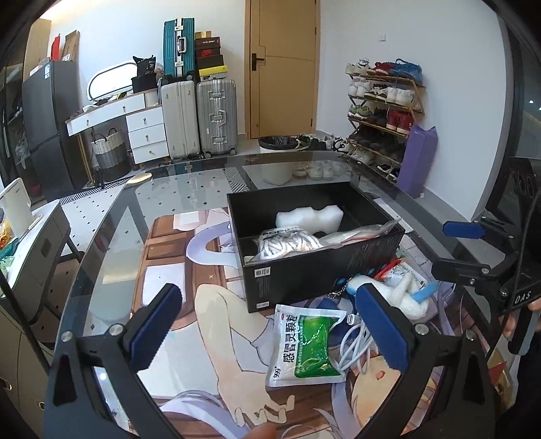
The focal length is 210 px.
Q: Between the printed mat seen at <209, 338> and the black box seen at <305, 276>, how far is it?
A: 111 mm
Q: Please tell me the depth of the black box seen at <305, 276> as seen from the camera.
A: 183 mm
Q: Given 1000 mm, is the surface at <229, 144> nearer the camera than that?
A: no
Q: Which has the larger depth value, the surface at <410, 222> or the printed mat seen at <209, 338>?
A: the surface at <410, 222>
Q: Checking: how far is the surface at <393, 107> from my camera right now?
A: 1188 mm
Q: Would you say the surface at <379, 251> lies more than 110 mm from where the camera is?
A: yes
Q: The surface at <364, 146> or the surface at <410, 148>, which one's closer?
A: the surface at <410, 148>
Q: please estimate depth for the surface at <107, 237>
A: 290 mm
